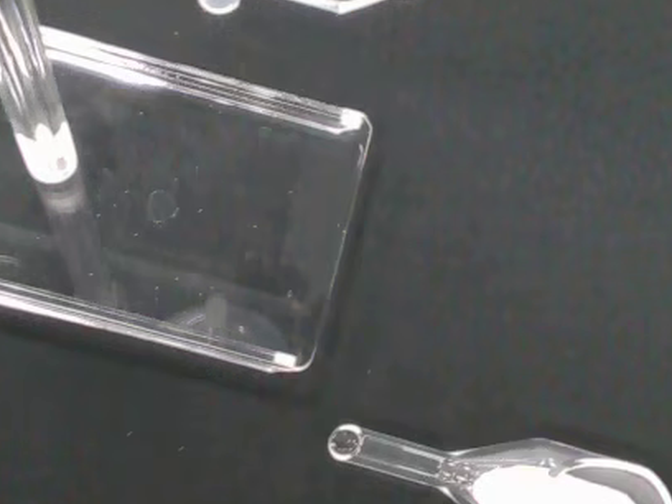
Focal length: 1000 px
Query: the depth at the spot at pixel (x=22, y=480)? (Unit: mm) Leave out the unit.
Result: 298
Query: Between the spot at pixel (x=218, y=74) and the spot at pixel (x=86, y=483), which is nearer the lens?
Result: spot at pixel (x=86, y=483)
Query: If I'm looking through this camera, how far away is the spot at pixel (x=83, y=219)? (Unit: mm) Leave out the unit.
Result: 331
Query: What's the camera's distance to the spot at pixel (x=99, y=242)? (Unit: mm) Leave out the unit.
Result: 329
Query: Estimate the camera's range to the spot at pixel (x=620, y=466). (Unit: mm) Leave out the unit.
Result: 302
Query: How far off is the spot at pixel (x=88, y=501) from whoever took this picture? (Unit: mm) Leave out the unit.
Result: 298
